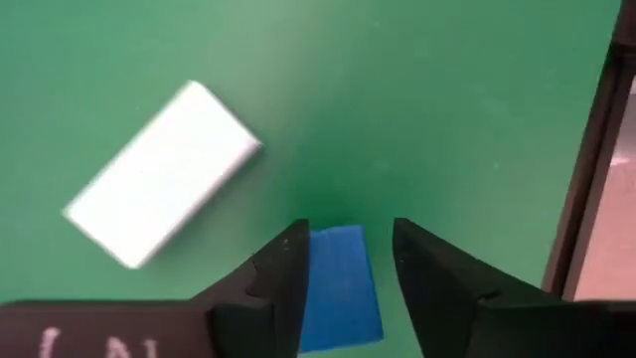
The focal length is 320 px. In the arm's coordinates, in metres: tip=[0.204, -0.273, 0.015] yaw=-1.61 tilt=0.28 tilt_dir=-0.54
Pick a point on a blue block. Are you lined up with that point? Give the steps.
Blue block: at (342, 286)
Spot straight below the gripper: (350, 238)
Error right in the picture ≈ -0.005 m
Error up in the picture ≈ -0.012 m
Picture right, in the arm's axes = (cos(yaw), sin(yaw)) = (cos(-1.61), sin(-1.61)) = (-0.039, -0.999)
Picture up, in the arm's axes = (-sin(yaw), cos(yaw)) = (0.999, -0.039)
Move = error right × picture right + error up × picture up = -0.005 × (-0.039, -0.999) + (-0.012) × (0.999, -0.039) = (-0.012, 0.005) m
New position = tip + move = (0.204, -0.273) + (-0.012, 0.005) = (0.192, -0.268) m
Distance to move = √((-0.012)² + 0.005²) = 0.013 m
Lined up (within 0.02 m)? 0.013 < 0.02, so yes
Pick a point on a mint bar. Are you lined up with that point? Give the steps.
Mint bar: at (159, 189)
Spot straight below the gripper: (350, 238)
Error right in the picture ≈ -0.061 m
Error up in the picture ≈ 0.018 m
Picture right, in the arm's axes = (cos(yaw), sin(yaw)) = (cos(-1.61), sin(-1.61)) = (-0.039, -0.999)
Picture up, in the arm's axes = (-sin(yaw), cos(yaw)) = (0.999, -0.039)
Move = error right × picture right + error up × picture up = -0.061 × (-0.039, -0.999) + 0.018 × (0.999, -0.039) = (0.020, 0.060) m
New position = tip + move = (0.204, -0.273) + (0.020, 0.060) = (0.224, -0.213) m
Distance to move = √(0.020² + 0.060²) = 0.063 m
Lined up (within 0.02 m)? 0.063 ≥ 0.02, so no
